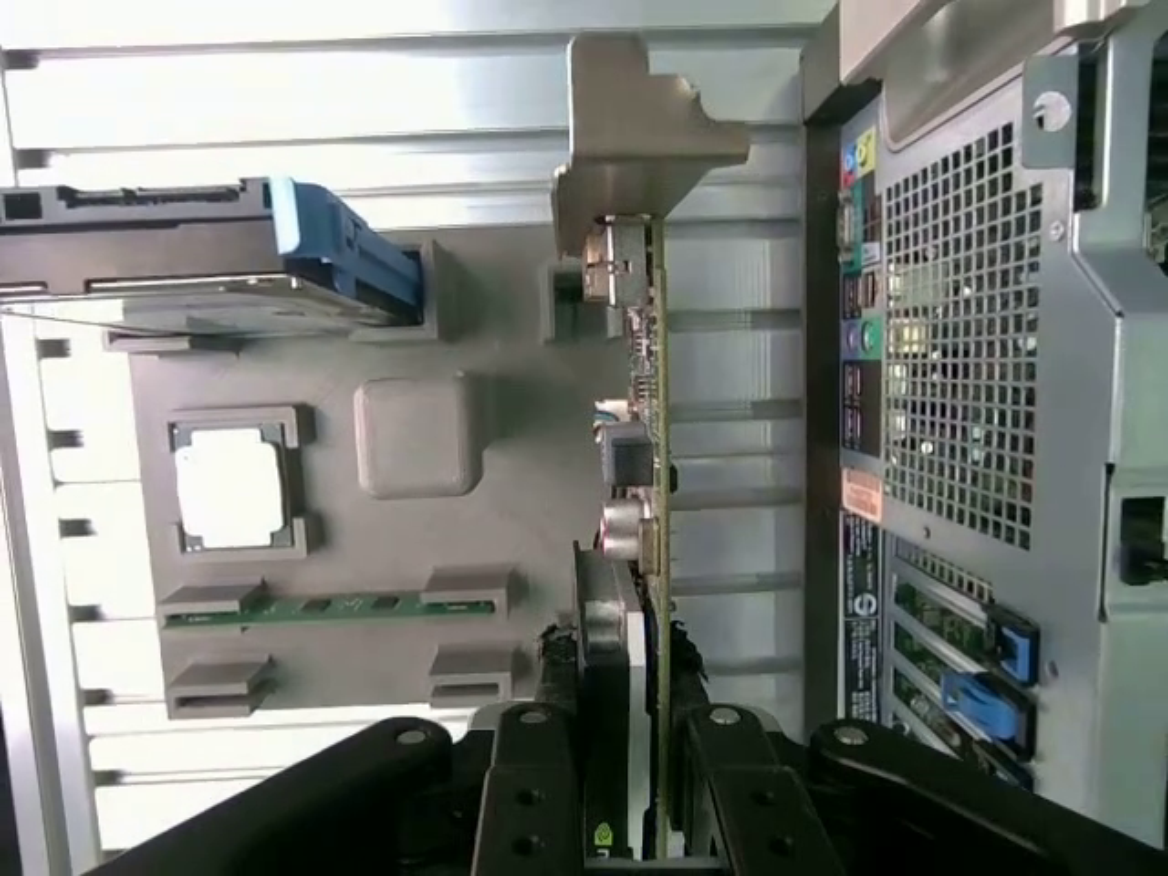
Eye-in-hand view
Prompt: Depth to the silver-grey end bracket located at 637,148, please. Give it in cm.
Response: 10.8

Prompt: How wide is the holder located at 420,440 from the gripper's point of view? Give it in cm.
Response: 3.0

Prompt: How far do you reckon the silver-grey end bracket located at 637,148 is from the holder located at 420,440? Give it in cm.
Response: 9.2

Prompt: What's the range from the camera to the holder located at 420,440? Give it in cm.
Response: 17.4

